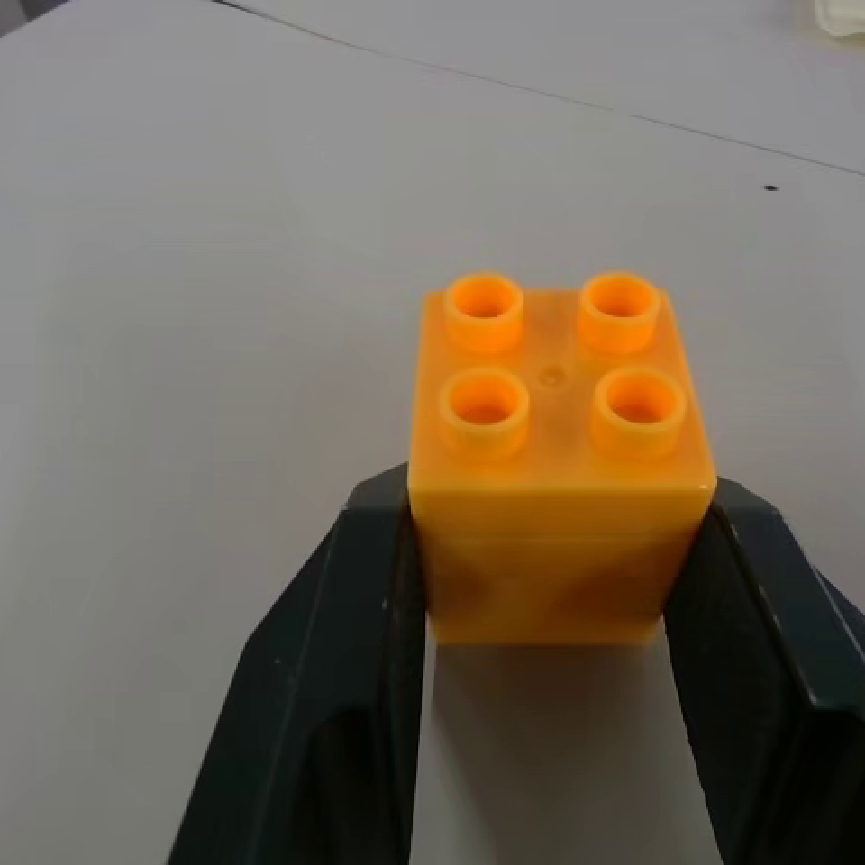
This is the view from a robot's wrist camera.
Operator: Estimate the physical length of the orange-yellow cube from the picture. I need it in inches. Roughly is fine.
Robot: 2 in
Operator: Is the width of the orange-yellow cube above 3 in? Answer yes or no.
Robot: No
